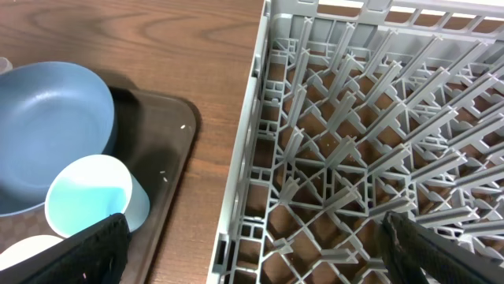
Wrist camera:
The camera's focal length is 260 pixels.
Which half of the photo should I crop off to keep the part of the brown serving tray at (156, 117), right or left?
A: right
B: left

A

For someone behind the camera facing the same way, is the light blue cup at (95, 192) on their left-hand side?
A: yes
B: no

A

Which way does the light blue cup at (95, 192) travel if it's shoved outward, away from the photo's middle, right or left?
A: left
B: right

A

